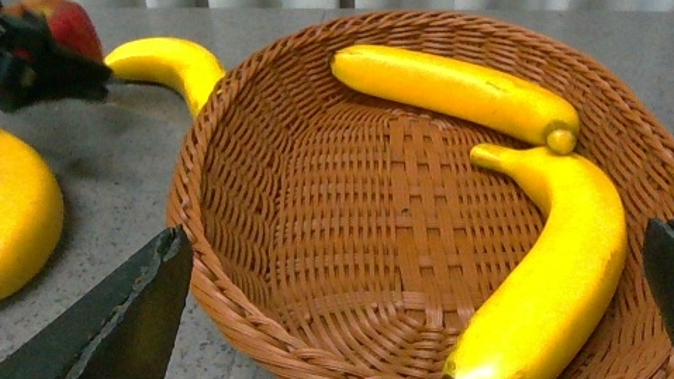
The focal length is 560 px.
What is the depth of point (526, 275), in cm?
23.7
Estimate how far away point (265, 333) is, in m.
0.188
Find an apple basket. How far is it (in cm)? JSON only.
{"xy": [352, 238], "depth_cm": 30.7}
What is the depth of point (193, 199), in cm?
25.2
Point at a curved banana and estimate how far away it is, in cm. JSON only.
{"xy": [484, 96], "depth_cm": 37.3}
